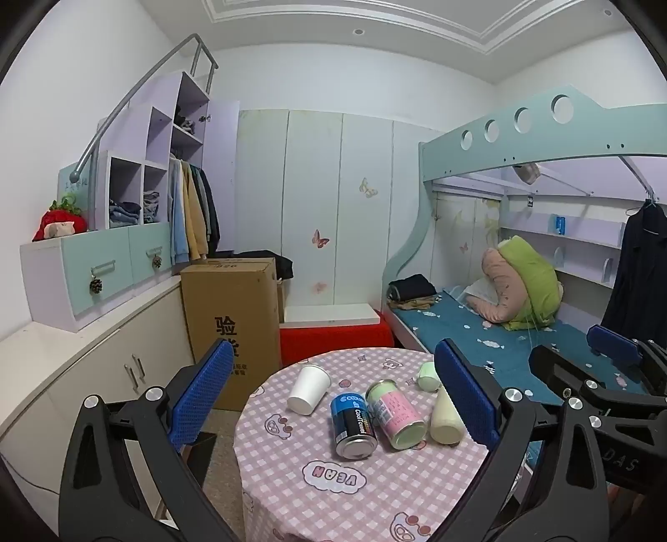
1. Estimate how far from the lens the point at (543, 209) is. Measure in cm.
approx. 151.3 cm
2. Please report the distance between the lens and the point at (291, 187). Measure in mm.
approx. 1746 mm
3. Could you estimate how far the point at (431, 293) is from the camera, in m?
approx. 1.734 m
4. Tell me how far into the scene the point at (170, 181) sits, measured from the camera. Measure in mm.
approx. 1105 mm
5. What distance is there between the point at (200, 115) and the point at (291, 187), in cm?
approx. 91.1 cm
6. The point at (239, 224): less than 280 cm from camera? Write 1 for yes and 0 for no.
1
